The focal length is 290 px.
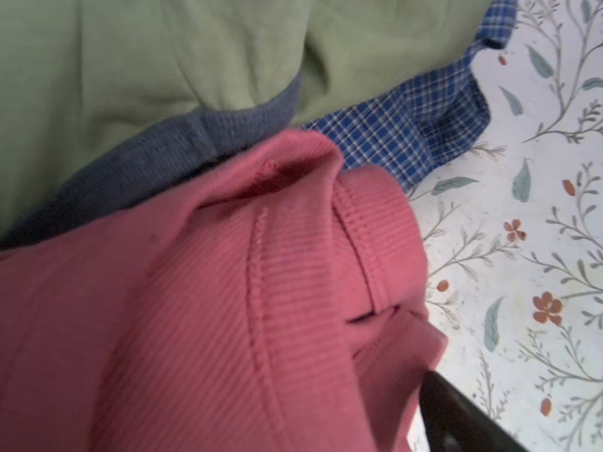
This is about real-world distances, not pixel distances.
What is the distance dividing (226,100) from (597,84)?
12.08 inches

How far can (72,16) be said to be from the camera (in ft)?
0.214

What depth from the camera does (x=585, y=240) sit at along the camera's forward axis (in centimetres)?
21.0

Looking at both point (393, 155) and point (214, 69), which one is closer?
point (214, 69)

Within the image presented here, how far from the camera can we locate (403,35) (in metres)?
0.102

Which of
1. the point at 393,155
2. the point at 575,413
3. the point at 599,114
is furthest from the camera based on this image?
the point at 599,114

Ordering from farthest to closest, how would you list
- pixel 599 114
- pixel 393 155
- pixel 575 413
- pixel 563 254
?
pixel 599 114 → pixel 563 254 → pixel 575 413 → pixel 393 155

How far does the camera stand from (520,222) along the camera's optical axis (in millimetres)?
206

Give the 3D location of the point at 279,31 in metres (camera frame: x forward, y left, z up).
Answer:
(0.074, 0.006, 0.046)

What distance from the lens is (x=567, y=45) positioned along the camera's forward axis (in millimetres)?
255

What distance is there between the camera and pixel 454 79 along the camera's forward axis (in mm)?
149

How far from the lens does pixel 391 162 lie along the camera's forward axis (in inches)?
5.77

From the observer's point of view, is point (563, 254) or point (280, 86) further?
point (563, 254)

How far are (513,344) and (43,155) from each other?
0.771ft

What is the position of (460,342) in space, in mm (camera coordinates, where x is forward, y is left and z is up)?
(180, -90, -62)

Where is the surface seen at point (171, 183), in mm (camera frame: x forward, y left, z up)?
(89, 41, 13)

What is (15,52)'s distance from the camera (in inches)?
2.52

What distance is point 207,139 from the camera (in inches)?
3.28

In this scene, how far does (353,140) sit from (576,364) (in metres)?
0.179

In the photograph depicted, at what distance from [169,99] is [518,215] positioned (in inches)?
8.72

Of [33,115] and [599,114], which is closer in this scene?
[33,115]

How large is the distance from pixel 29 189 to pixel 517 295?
0.241 metres

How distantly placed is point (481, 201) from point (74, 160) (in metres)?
0.222
